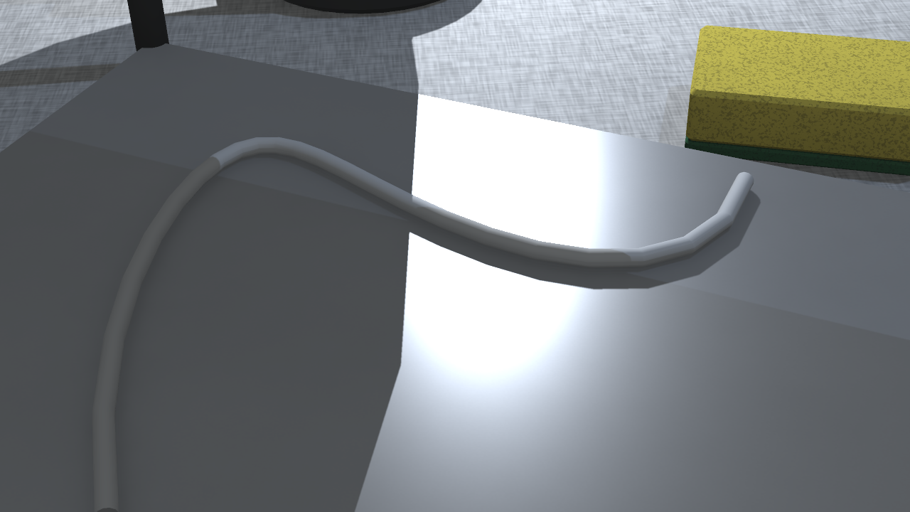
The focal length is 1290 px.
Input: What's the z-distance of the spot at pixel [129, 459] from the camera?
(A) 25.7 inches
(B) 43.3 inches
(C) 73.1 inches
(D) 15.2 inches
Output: D
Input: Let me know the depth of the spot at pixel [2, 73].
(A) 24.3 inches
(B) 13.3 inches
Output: A
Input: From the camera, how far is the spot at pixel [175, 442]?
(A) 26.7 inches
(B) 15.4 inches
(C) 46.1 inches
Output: B
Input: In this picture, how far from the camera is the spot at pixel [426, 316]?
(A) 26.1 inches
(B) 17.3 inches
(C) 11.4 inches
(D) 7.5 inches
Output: B
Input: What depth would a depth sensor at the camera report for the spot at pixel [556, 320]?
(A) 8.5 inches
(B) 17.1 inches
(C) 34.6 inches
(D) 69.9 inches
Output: B
